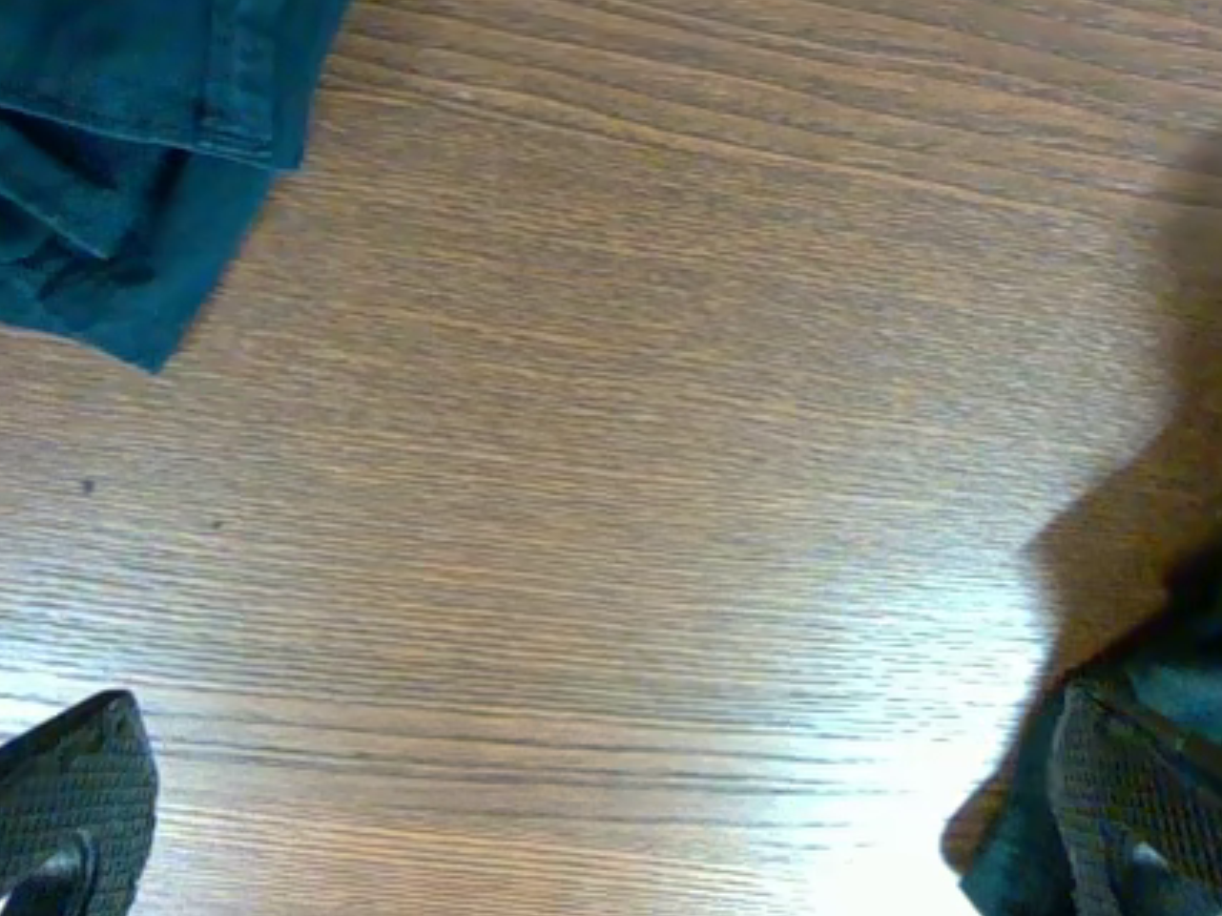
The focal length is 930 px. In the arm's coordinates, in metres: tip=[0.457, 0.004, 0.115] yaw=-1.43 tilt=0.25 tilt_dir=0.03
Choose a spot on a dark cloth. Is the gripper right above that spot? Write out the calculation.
Dark cloth: pixel (7, 67)
Where the gripper would land: (590, 445)
Offset right in the picture: about -0.101 m
Offset up in the picture: about 0.076 m
Picture right, in the arm's axes = (cos(yaw), sin(yaw)) = (cos(-1.43), sin(-1.43)) = (0.140, -0.990)
Picture up, in the arm's axes = (-sin(yaw), cos(yaw)) = (0.990, 0.140)
Move = offset right * picture right + offset up * picture up = -0.101 * (0.140, -0.990) + 0.076 * (0.990, 0.140) = (0.061, 0.111) m
New position = tip + move = (0.457, 0.004) + (0.061, 0.111) = (0.518, 0.115) m
Length of the move = sqrt(0.061^2 + 0.111^2) = 0.127 m
Lined up (within 0.02 m)? 0.127 >= 0.02, so no
